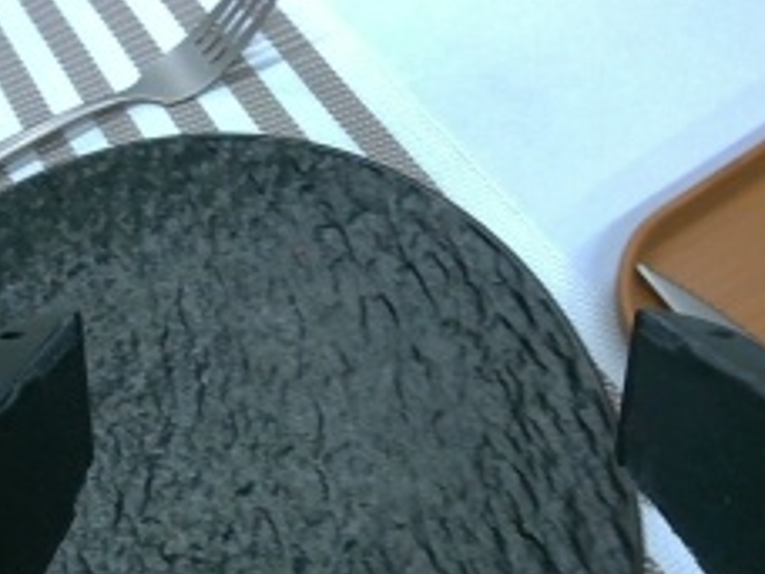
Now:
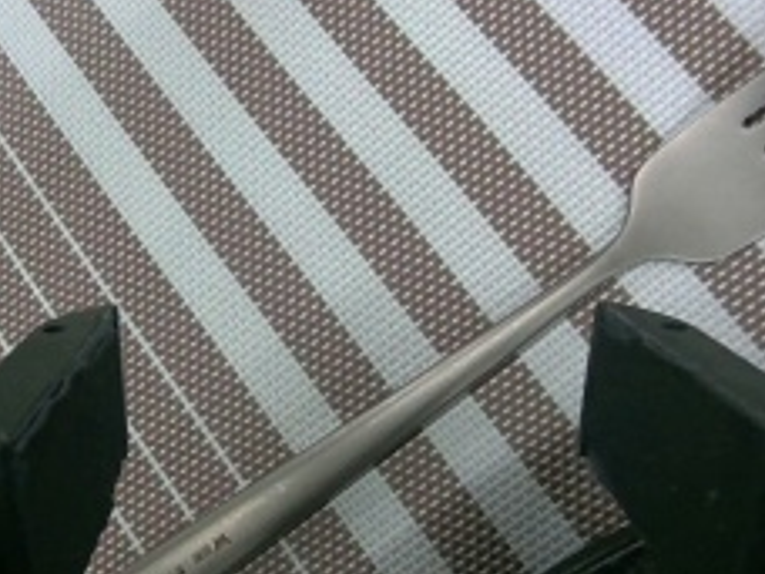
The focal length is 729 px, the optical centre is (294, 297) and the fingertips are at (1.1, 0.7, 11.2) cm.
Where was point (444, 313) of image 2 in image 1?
[32, 112]
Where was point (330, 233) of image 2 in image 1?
out of view
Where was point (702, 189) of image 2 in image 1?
[171, 68]
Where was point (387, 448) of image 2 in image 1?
out of view
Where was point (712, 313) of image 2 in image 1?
[168, 127]
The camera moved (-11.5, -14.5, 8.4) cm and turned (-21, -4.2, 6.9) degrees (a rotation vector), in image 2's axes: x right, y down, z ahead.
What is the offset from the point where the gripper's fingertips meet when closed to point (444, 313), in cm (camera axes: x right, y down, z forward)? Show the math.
Same point in image 1: (32, 112)
Lens distortion: small
Without the rotation = (32, 112) rotated by (21, 4.2, -6.9) degrees = (11, -169)
Disparity in y = -169 - 313 = -482 px
Pixels from centre = -169 - 297 = -466 px
Depth = (focal length * move down - pixels from centre * move ahead) / disparity = (729 * (-14.5) - (-466) * 8.4) / (-482) = (-10570.5 - (-3914.4)) / (-482) = -6656.1 / (-482) = 13.8 cm
Right of the camera = (x - centre x) * depth / focal length = (444 - 294) * 13.8 / 729 = 2.8 cm
Down from the camera = (y - centre y) * depth / focal length = (313 - 297) * 13.8 / 729 = 0.3 cm
Offset = (right, down, depth) - fingertips = (2.8, 0.3, 13.8) - (1.1, 0.7, 11.2) = (1.7, -0.4, 2.6) cm
Would the fingertips close on that exact spot? no
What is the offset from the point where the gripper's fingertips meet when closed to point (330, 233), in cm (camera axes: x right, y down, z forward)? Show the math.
Same point in image 1: out of view, so can't triangulate
Depth by eye ≈ 14.4 cm
Right of the camera = (x - centre x) * depth / focal length = (330 - 294) * 14.4 / 729 = 0.7 cm
Down from the camera = (y - centre y) * depth / focal length = (233 - 297) * 14.4 / 729 = -1.3 cm
Offset = (right, down, depth) - fingertips = (0.7, -1.3, 14.4) - (1.1, 0.7, 11.2) = (-0.4, -2.0, 3.2) cm
Would the fingertips close on that exact spot? no
